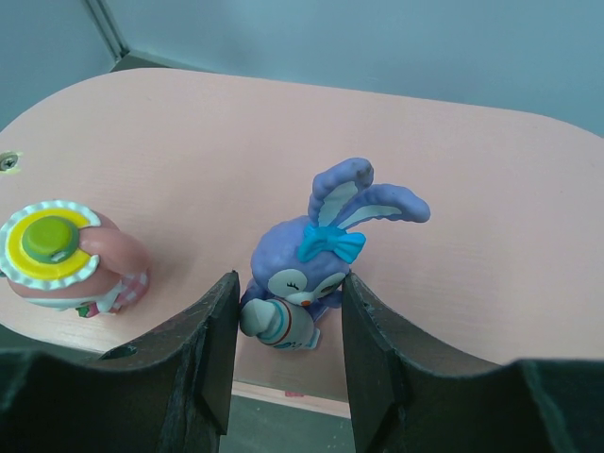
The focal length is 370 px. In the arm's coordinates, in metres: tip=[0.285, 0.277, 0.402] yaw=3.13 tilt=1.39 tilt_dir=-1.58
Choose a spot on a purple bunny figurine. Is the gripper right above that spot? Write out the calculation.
Purple bunny figurine: pixel (305, 255)
Spot straight below the gripper: (292, 279)
Gap right in the picture: about 0.005 m
Gap up in the picture: about -0.005 m, after correcting for the viewing angle (in raw pixels, the point is above the landing spot)
Picture right, in the arm's axes = (cos(yaw), sin(yaw)) = (cos(3.13), sin(3.13)) = (-1.000, 0.012)
Picture up, in the arm's axes = (-sin(yaw), cos(yaw)) = (-0.012, -1.000)
Move = gap right * picture right + gap up * picture up = 0.005 * (-1.000, 0.012) + (-0.005) * (-0.012, -1.000) = (-0.005, 0.005) m
Goal = tip + move = (0.285, 0.277) + (-0.005, 0.005) = (0.280, 0.282) m
Length of the move = sqrt((-0.005)^2 + 0.005^2) = 0.007 m
Lined up (within 0.02 m)? 0.007 < 0.02, so yes
